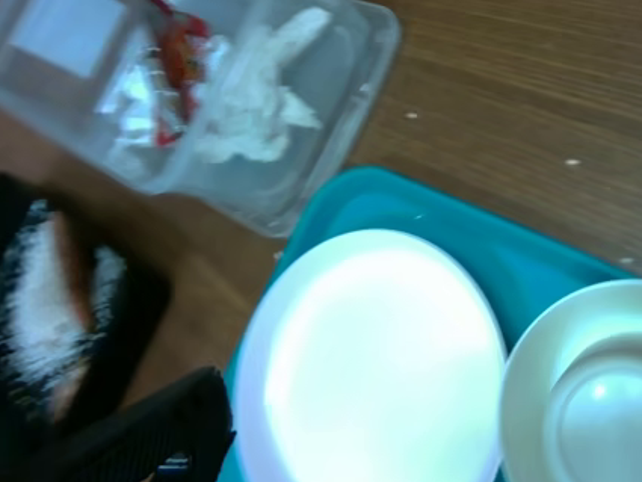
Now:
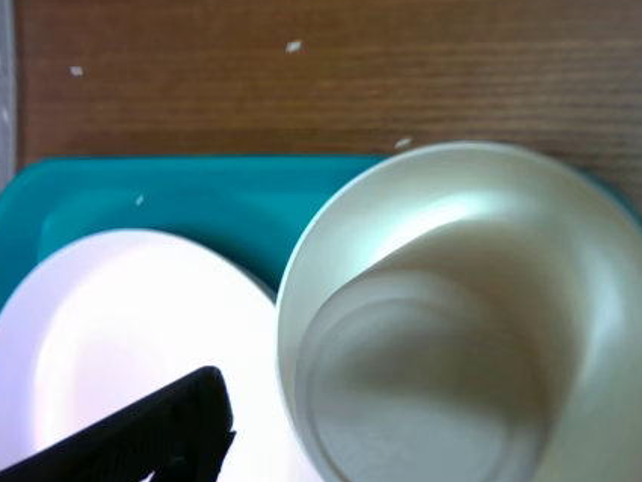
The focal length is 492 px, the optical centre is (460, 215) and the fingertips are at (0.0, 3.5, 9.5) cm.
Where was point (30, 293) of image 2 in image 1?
[327, 249]
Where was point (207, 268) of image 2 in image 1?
[456, 286]
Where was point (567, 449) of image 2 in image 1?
out of view
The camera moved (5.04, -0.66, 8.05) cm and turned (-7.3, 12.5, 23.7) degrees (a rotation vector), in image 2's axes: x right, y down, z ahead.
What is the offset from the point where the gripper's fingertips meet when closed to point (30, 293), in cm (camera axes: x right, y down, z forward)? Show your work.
In image 1: (327, 249)
Lens distortion: small
Without the rotation = (327, 249) rotated by (7.3, -12.5, -23.7) degrees = (222, 266)
Shift in x = 222 − 30 = 192 px
Pixels from centre = 222 − 460 = -238 px
Depth = (focal length × move right − pixels from centre × move ahead) / shift = (492 × 5.04 − (-238) × 8.05) / 192 = (2479.68 − (-1915.9)) / 192 = 4395.58 / 192 = 22.9 cm
Right of the camera ≈ -20.3 cm
Down from the camera ≈ 3.7 cm
Offset = (right, down, depth) − fingertips = (-20.3, 3.7, 22.9) − (0.0, 3.5, 9.5) = (-20.3, 0.2, 13.4) cm
Between the fingers? no
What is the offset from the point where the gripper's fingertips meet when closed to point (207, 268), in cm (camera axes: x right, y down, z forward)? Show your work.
In image 1: (456, 286)
Lens distortion: small
Without the rotation = (456, 286) rotated by (7.3, -12.5, -23.7) degrees = (367, 243)
Shift in x = 367 − 207 = 160 px
Pixels from centre = 367 − 460 = -93 px
Depth = (focal length × move right − pixels from centre × move ahead) / shift = (492 × 5.04 − (-93) × 8.05) / 160 = (2479.68 − (-748.65)) / 160 = 3228.33 / 160 = 20.2 cm
Right of the camera = (x − centre x) × depth / focal length = (207 − 460) × 20.2 / 492 = -10.4 cm
Down from the camera = (y − centre y) × depth / focal length = (268 − 215) × 20.2 / 492 = 2.2 cm
Offset = (right, down, depth) − fingertips = (-10.4, 2.2, 20.2) − (0.0, 3.5, 9.5) = (-10.4, -1.3, 10.7) cm
Between the fingers? no
